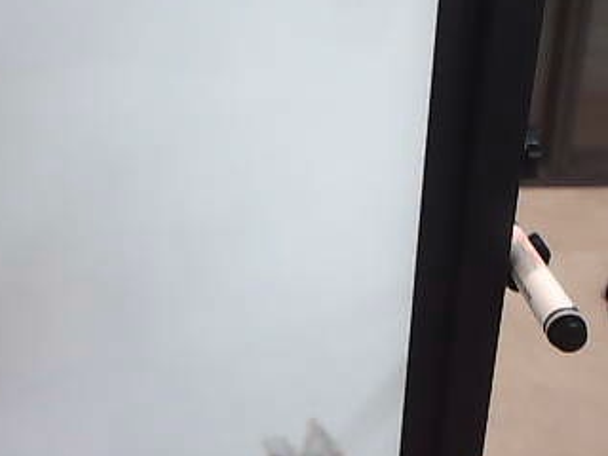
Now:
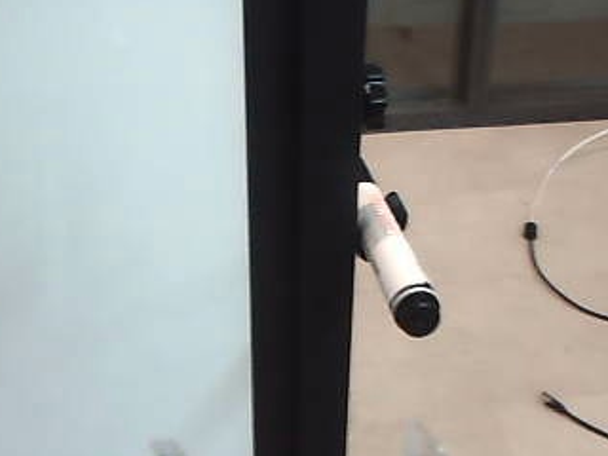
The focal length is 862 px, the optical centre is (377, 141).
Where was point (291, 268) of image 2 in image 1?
[448, 294]
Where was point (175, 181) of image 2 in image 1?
[362, 216]
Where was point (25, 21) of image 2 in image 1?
[266, 85]
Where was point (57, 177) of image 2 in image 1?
[272, 208]
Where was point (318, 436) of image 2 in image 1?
[458, 443]
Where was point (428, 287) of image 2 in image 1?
[576, 311]
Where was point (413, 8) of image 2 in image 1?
hidden
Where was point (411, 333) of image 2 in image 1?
[559, 350]
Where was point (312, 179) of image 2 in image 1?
[475, 219]
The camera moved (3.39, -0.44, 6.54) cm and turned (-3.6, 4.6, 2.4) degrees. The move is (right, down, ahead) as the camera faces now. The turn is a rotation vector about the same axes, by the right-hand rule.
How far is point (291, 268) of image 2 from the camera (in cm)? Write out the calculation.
Match in image 1: (448, 294)
Lens distortion: small
Without the rotation = (448, 294) rotated by (3.6, -4.6, -2.4) degrees = (383, 237)
Parallax in x = 383 - 291 = 92 px
Pixels from centre = 383 - 377 = 6 px
Depth = (focal length * move right - pixels from centre * move ahead) / parallax = (862 * 3.39 - 6 * 6.54) / 92 = (2922.18 - 39.24) / 92 = 2882.94 / 92 = 31.3 cm
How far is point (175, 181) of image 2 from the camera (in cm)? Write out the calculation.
Match in image 1: (362, 216)
Lens distortion: small
Without the rotation = (362, 216) rotated by (3.6, -4.6, -2.4) degrees = (295, 164)
Parallax in x = 295 - 175 = 120 px
Pixels from centre = 295 - 377 = -82 px
Depth = (focal length * move right - pixels from centre * move ahead) / parallax = (862 * 3.39 - (-82) * 6.54) / 120 = (2922.18 - (-536.28)) / 120 = 3458.46 / 120 = 28.8 cm
